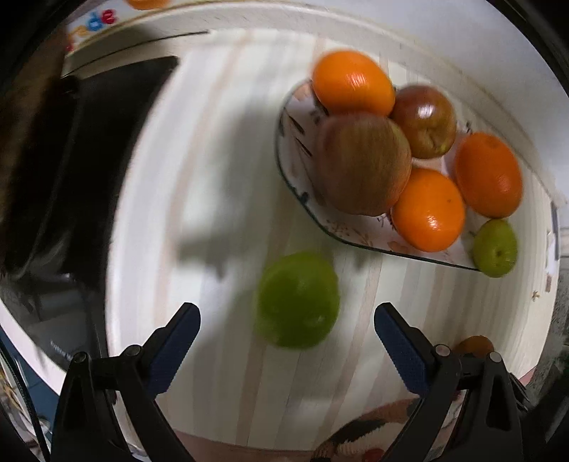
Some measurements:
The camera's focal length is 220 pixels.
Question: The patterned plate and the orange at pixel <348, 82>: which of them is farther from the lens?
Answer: The patterned plate.

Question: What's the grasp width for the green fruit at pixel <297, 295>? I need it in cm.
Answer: 4.7 centimetres.

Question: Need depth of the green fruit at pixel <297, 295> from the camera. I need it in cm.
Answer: 11.4 centimetres.

